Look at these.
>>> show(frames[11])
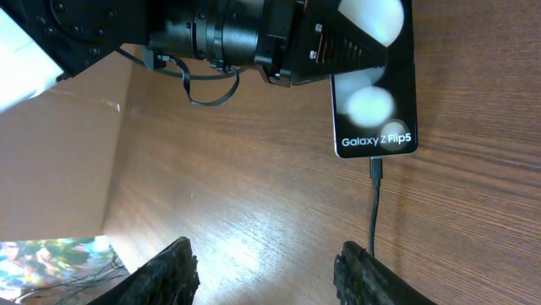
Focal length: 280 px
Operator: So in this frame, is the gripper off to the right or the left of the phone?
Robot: Left.
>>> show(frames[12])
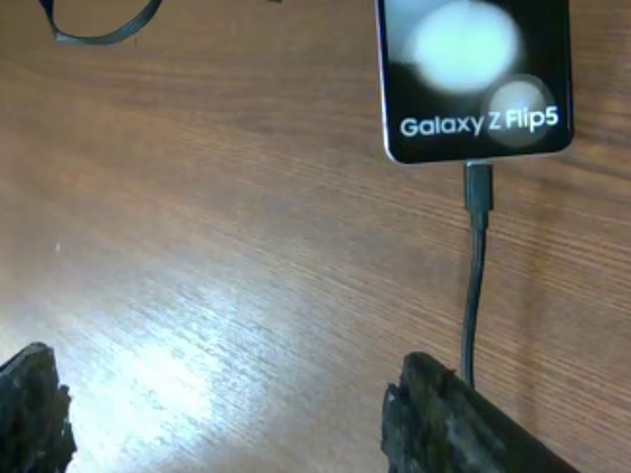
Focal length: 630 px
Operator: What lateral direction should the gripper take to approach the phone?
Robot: Right.
